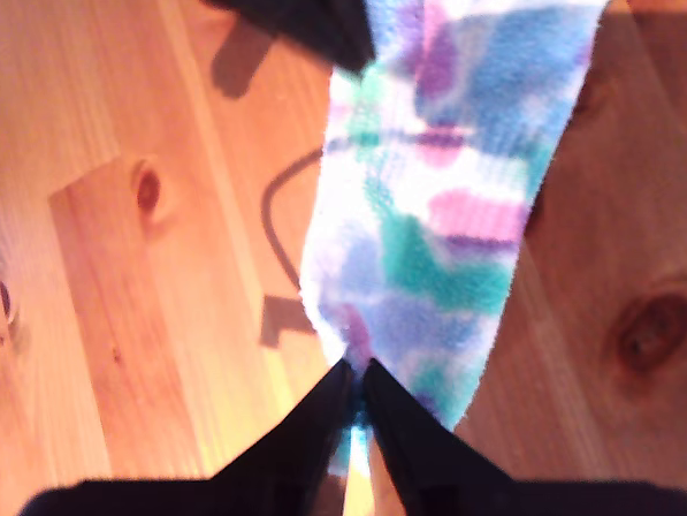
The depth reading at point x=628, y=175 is 14.6 cm.
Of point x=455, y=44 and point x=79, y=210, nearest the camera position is point x=455, y=44.
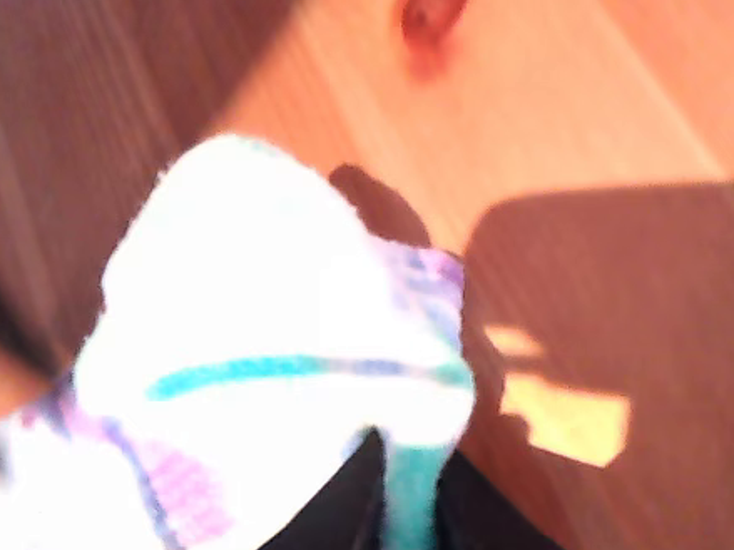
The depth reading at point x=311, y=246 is 12.2 cm.
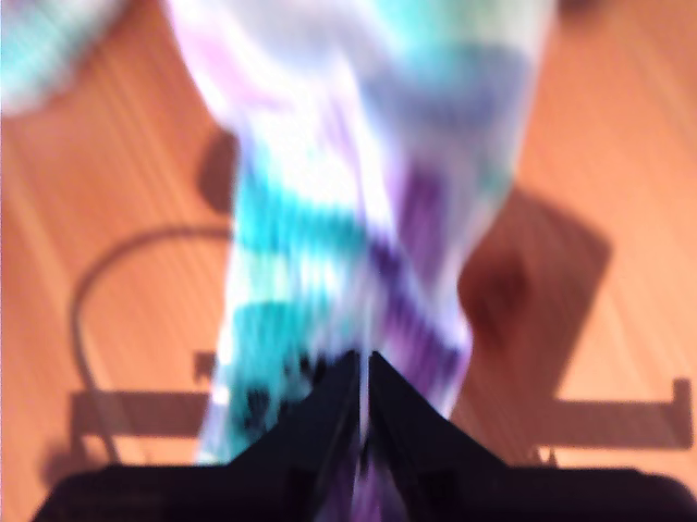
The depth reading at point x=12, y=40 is 13.8 cm.
